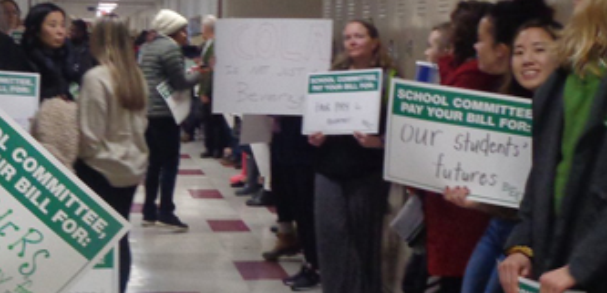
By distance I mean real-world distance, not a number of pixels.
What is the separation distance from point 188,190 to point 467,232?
5113mm

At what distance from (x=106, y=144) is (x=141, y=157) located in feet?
0.58

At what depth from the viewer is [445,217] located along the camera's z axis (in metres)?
3.13

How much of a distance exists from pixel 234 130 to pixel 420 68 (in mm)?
4180

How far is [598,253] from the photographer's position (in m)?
2.06

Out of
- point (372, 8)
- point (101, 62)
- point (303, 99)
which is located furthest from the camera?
point (372, 8)

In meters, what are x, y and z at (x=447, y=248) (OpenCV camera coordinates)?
(0.52, 0.36, 3.14)

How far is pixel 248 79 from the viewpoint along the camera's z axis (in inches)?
183

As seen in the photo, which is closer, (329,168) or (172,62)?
(329,168)

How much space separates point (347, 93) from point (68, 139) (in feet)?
4.24

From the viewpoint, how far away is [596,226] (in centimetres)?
209

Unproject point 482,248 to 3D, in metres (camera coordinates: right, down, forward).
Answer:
(0.56, 0.32, 2.77)

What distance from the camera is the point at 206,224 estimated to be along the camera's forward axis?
6.47m

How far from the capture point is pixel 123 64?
3768 millimetres

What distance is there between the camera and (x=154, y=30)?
623 cm

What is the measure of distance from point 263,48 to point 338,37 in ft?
7.16

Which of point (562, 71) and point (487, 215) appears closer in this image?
point (562, 71)

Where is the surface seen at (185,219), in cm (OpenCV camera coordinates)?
(-93, 56, 665)

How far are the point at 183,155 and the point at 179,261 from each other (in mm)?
4969

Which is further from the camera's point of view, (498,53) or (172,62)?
(172,62)

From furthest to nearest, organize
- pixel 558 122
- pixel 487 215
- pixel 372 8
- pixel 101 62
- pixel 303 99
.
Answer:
pixel 372 8, pixel 303 99, pixel 101 62, pixel 487 215, pixel 558 122

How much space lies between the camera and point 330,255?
420 centimetres

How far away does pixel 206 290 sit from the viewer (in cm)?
482
